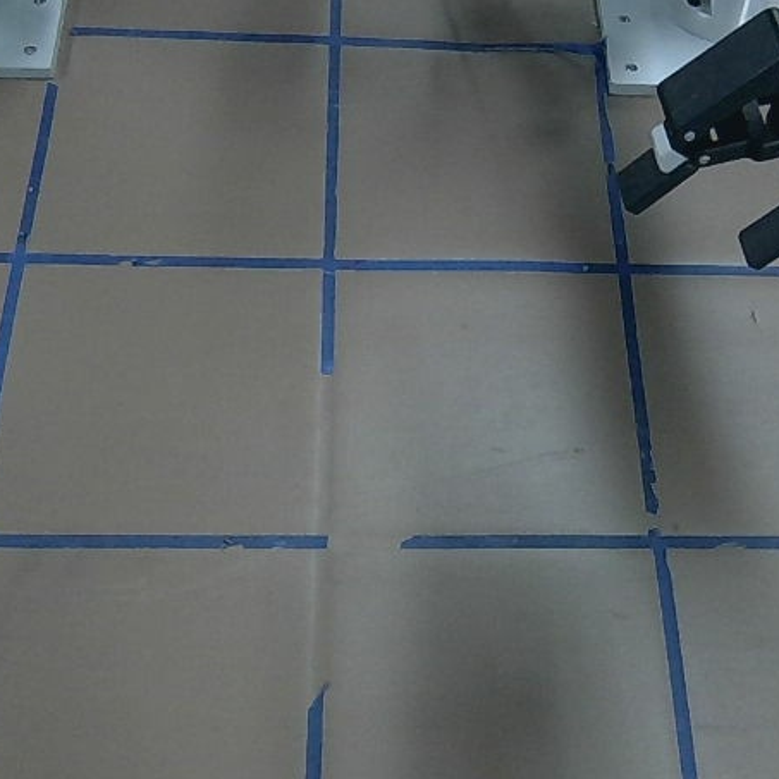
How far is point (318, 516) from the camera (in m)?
0.859
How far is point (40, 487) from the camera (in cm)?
86.4
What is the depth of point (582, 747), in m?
0.789
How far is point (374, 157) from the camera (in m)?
1.027
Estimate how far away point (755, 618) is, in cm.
83.8
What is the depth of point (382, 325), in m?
0.944
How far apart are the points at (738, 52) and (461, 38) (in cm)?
64.8
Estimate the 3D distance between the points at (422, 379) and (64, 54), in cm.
45.4
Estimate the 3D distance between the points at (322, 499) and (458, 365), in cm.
15.3
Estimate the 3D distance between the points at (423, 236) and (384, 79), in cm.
17.7
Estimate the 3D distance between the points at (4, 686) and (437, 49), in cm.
65.2
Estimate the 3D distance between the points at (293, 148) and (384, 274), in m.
0.152
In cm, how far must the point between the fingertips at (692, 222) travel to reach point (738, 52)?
10.7
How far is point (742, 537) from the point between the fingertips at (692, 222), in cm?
37.1
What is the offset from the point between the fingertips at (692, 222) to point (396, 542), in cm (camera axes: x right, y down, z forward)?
-14.6, 19.5, 28.6
